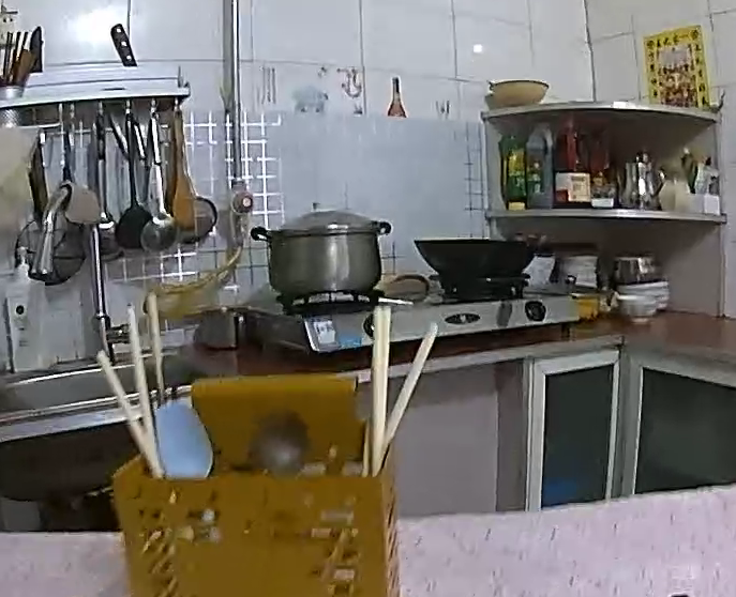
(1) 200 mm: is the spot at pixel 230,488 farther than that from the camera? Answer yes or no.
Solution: yes
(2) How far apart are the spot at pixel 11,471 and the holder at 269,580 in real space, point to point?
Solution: 88.7 cm
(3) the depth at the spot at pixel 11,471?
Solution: 99.3 cm
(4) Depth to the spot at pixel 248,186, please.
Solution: 166.9 cm
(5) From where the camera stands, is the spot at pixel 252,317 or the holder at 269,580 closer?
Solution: the holder at 269,580
